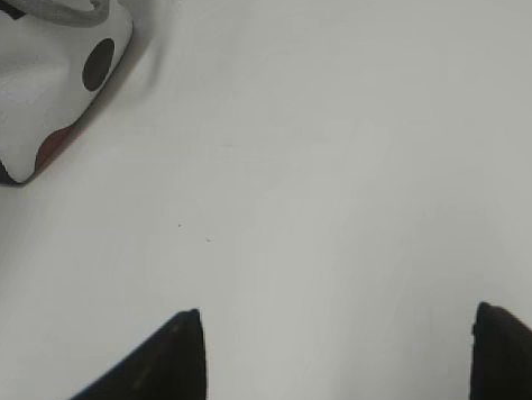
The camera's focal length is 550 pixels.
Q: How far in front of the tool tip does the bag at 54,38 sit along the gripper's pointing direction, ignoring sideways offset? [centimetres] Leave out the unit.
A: 34.7
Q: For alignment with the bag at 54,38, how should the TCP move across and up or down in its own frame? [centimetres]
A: left: 20.6; up: 3.3
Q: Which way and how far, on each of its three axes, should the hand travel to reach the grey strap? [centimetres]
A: left: 20.2; up: 5.9; forward: 31.2
